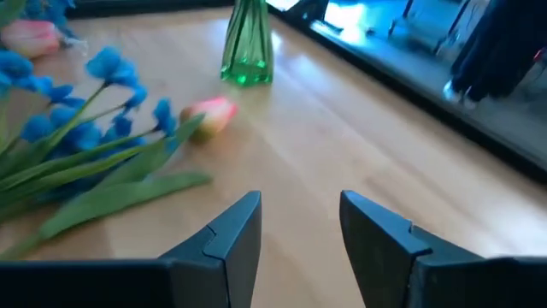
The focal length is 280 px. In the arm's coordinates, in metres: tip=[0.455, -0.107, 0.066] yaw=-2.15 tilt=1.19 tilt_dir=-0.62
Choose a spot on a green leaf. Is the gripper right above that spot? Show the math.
Green leaf: pixel (105, 200)
Spot straight below the gripper: (282, 282)
Error right in the picture ≈ -0.113 m
Error up in the picture ≈ 0.039 m
Picture right, in the arm's axes = (cos(yaw), sin(yaw)) = (cos(-2.15), sin(-2.15)) = (-0.547, -0.837)
Picture up, in the arm's axes = (-sin(yaw), cos(yaw)) = (0.837, -0.547)
Move = error right * picture right + error up * picture up = -0.113 * (-0.547, -0.837) + 0.039 * (0.837, -0.547) = (0.094, 0.073) m
Target = tip + move = (0.455, -0.107) + (0.094, 0.073) = (0.549, -0.034) m
Length of the move = sqrt(0.094^2 + 0.073^2) = 0.119 m
Lined up (within 0.02 m)? 0.119 >= 0.02, so no
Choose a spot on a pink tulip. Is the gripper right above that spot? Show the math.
Pink tulip: pixel (219, 109)
Spot straight below the gripper: (282, 282)
Error right in the picture ≈ -0.055 m
Error up in the picture ≈ 0.124 m
Picture right, in the arm's axes = (cos(yaw), sin(yaw)) = (cos(-2.15), sin(-2.15)) = (-0.547, -0.837)
Picture up, in the arm's axes = (-sin(yaw), cos(yaw)) = (0.837, -0.547)
Move = error right * picture right + error up * picture up = -0.055 * (-0.547, -0.837) + 0.124 * (0.837, -0.547) = (0.134, -0.022) m
Target = tip + move = (0.455, -0.107) + (0.134, -0.022) = (0.589, -0.129) m
Length of the move = sqrt(0.134^2 + (-0.022)^2) = 0.136 m
Lined up (within 0.02 m)? 0.136 >= 0.02, so no
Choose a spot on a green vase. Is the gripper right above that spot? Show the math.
Green vase: pixel (248, 56)
Spot straight below the gripper: (282, 282)
Error right in the picture ≈ -0.039 m
Error up in the picture ≈ 0.219 m
Picture right, in the arm's axes = (cos(yaw), sin(yaw)) = (cos(-2.15), sin(-2.15)) = (-0.547, -0.837)
Picture up, in the arm's axes = (-sin(yaw), cos(yaw)) = (0.837, -0.547)
Move = error right * picture right + error up * picture up = -0.039 * (-0.547, -0.837) + 0.219 * (0.837, -0.547) = (0.205, -0.087) m
Target = tip + move = (0.455, -0.107) + (0.205, -0.087) = (0.660, -0.194) m
Length of the move = sqrt(0.205^2 + (-0.087)^2) = 0.223 m
Lined up (within 0.02 m)? 0.223 >= 0.02, so no
